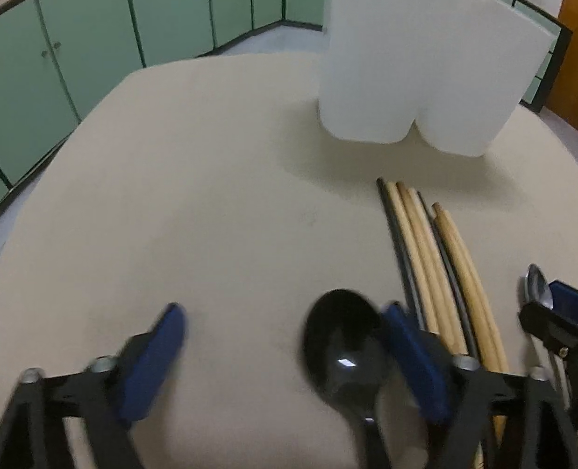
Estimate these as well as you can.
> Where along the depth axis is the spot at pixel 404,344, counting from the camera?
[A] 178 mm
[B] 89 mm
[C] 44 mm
[B] 89 mm
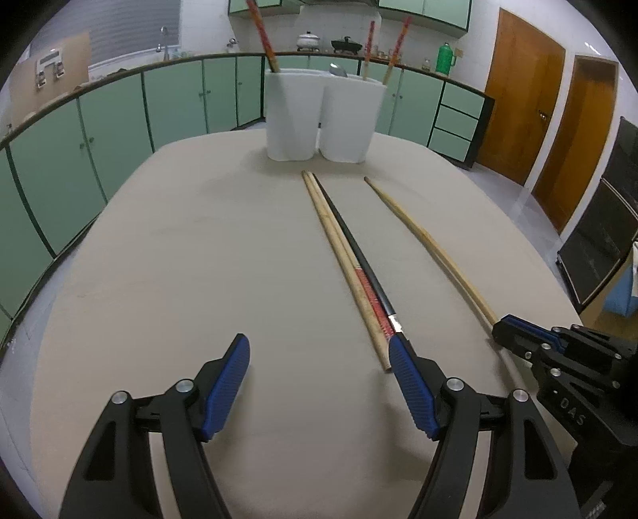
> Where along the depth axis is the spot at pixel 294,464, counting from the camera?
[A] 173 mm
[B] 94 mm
[B] 94 mm
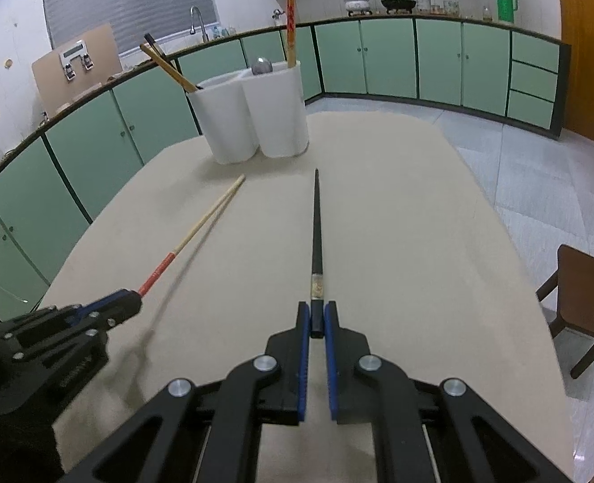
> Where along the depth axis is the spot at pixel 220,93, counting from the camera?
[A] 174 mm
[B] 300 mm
[B] 300 mm
